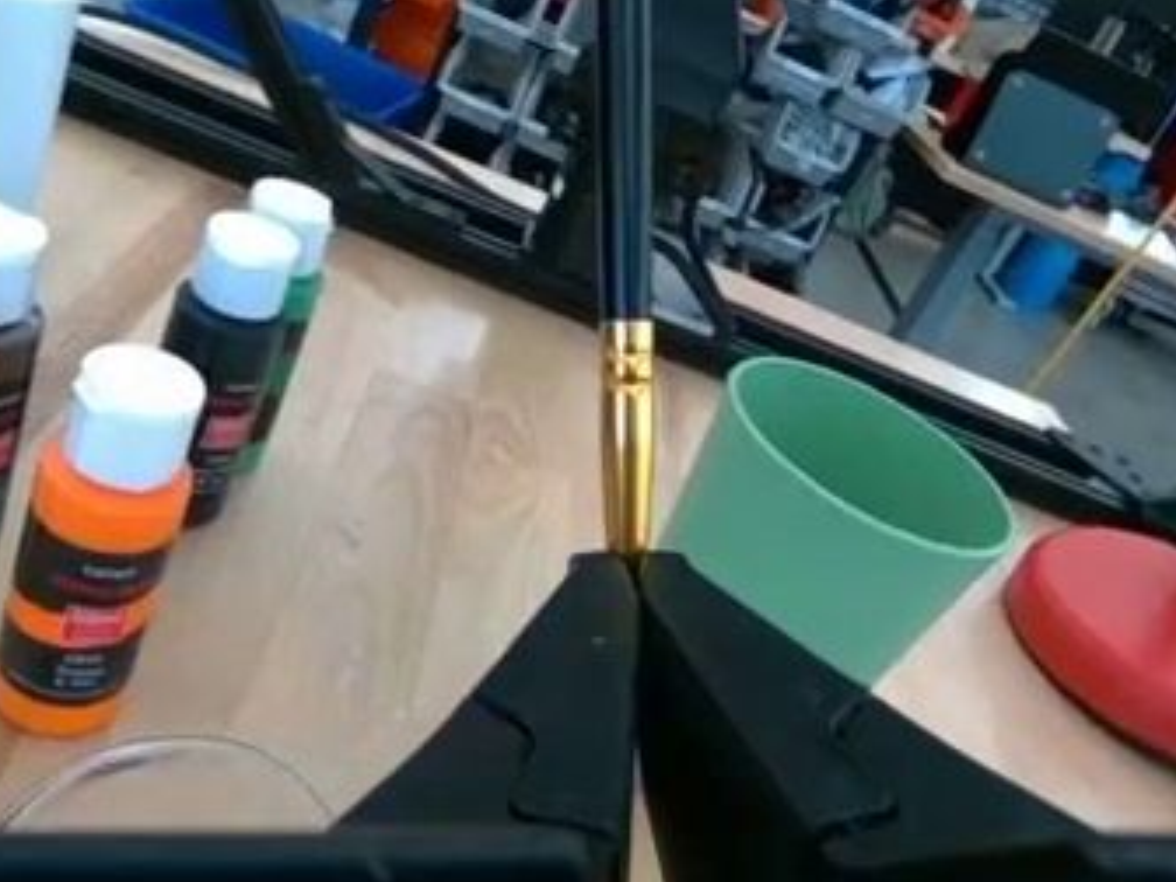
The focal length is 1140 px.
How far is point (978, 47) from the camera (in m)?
2.06
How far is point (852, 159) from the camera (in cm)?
207.7
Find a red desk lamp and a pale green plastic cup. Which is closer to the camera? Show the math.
Red desk lamp: pixel (1174, 645), depth: about 48.1 cm
Pale green plastic cup: pixel (838, 519), depth: about 28.1 cm
Compare the depths: 28.1 < 48.1
Answer: pale green plastic cup
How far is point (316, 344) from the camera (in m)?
0.48
